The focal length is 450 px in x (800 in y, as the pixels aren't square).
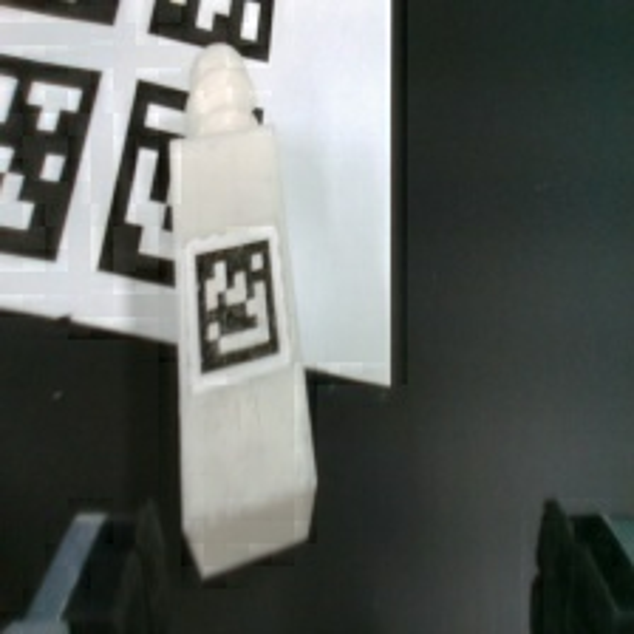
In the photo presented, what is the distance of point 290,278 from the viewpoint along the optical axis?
0.120 metres

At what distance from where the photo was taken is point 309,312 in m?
0.151

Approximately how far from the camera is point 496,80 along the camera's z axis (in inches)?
7.48

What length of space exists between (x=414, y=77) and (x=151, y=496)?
0.134 meters

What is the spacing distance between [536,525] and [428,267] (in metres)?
0.058

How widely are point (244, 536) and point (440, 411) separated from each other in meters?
0.068

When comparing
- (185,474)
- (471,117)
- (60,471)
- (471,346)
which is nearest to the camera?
(185,474)

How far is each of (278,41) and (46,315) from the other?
103 millimetres

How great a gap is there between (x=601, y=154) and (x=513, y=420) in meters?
0.085

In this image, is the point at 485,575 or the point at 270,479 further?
the point at 485,575

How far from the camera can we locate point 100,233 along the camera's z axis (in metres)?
0.151

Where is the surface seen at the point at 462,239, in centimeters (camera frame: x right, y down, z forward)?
(5.2, -1.5, 16.5)

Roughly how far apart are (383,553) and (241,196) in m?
0.071

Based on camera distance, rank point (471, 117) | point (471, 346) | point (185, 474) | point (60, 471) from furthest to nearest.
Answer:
point (471, 117), point (471, 346), point (60, 471), point (185, 474)

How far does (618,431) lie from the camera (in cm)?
15.0

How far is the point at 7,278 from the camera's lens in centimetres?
14.4

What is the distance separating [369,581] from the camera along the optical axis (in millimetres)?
129

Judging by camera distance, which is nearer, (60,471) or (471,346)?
(60,471)

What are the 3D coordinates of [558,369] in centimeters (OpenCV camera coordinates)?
(8.1, 1.1, 15.4)

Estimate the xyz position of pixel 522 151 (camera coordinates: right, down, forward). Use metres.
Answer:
(0.081, -0.036, 0.180)

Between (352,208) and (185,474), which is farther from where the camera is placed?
(352,208)

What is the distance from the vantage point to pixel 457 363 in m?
0.151

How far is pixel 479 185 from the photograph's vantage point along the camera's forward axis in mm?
173
